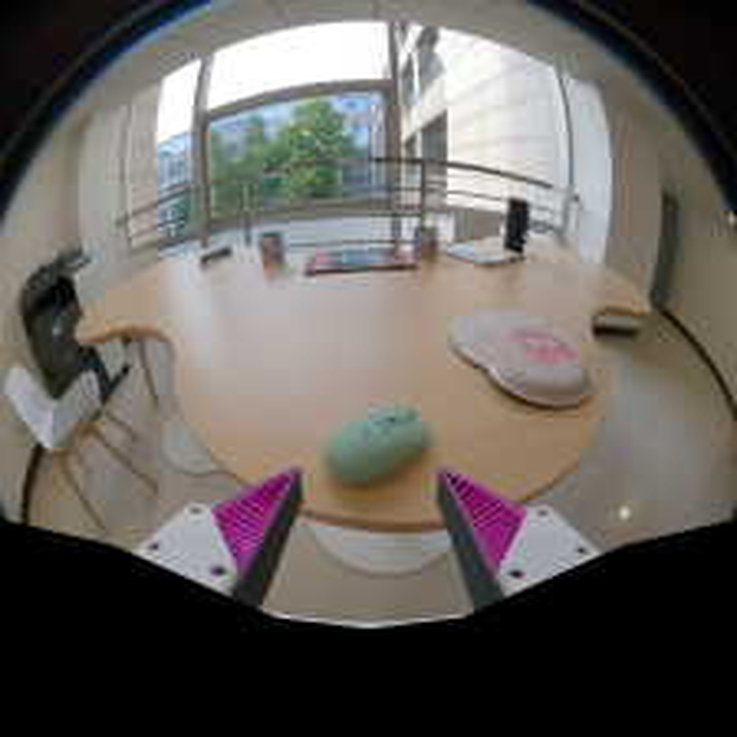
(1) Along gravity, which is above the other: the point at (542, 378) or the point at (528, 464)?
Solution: The point at (542, 378)
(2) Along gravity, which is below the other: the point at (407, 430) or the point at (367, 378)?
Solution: The point at (367, 378)
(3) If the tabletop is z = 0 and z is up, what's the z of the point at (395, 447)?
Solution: ~2.3 centimetres
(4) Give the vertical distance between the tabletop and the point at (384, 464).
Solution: ~1.7 centimetres
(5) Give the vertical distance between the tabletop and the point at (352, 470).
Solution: ~2.0 centimetres
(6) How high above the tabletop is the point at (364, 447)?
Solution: ~3.0 centimetres
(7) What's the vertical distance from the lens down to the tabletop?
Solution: ~22.1 centimetres
